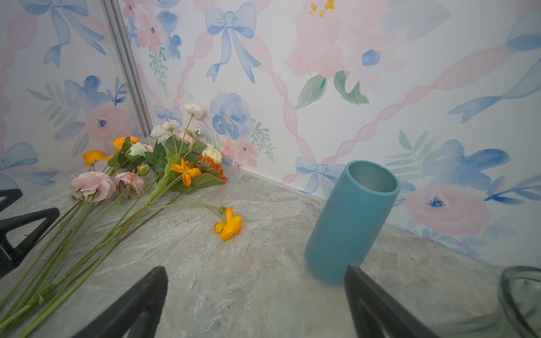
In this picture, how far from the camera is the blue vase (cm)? Around 26.4 cm.
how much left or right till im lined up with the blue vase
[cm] 14.2 cm to the right.
